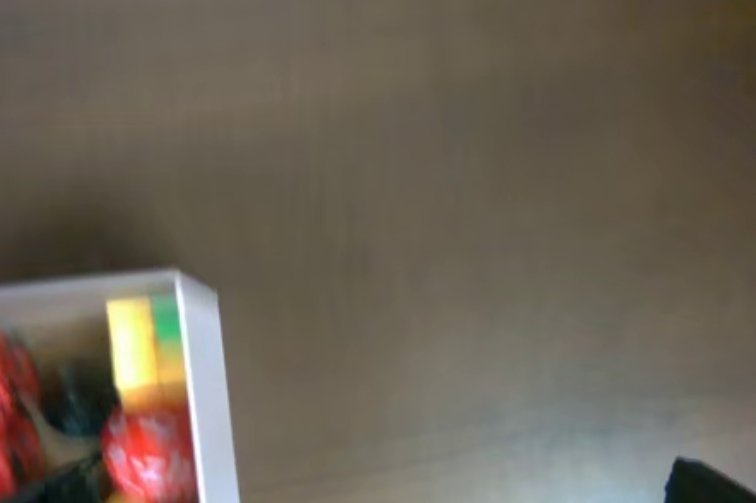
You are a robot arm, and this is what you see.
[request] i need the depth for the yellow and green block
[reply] approx. 316 millimetres
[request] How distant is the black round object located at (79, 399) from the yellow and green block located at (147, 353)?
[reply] approx. 63 millimetres
